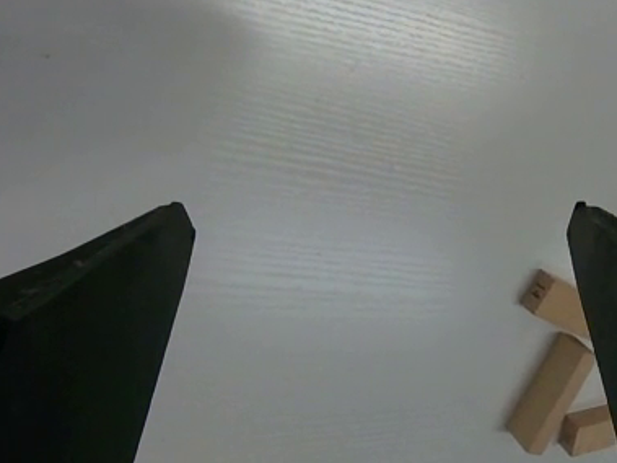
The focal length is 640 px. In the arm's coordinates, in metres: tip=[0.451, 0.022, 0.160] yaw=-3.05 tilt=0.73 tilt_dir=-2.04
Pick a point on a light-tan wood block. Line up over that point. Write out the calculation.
Light-tan wood block: pixel (588, 431)
Where the gripper would land: (242, 101)
Error right in the image ≈ 0.217 m
Error up in the image ≈ -0.254 m
Image right, in the arm's axes = (cos(yaw), sin(yaw)) = (cos(-3.05), sin(-3.05)) = (-0.996, -0.091)
Image up, in the arm's axes = (-sin(yaw), cos(yaw)) = (0.091, -0.996)
Move = error right · image right + error up · image up = 0.217 · (-0.996, -0.091) + (-0.254) · (0.091, -0.996) = (-0.239, 0.233) m
Goal = tip + move = (0.451, 0.022) + (-0.239, 0.233) = (0.212, 0.255) m
Length of the move = √((-0.239)² + 0.233²) = 0.334 m
Lined up before moving (within 0.02 m)? 0.334 ≥ 0.02, so no
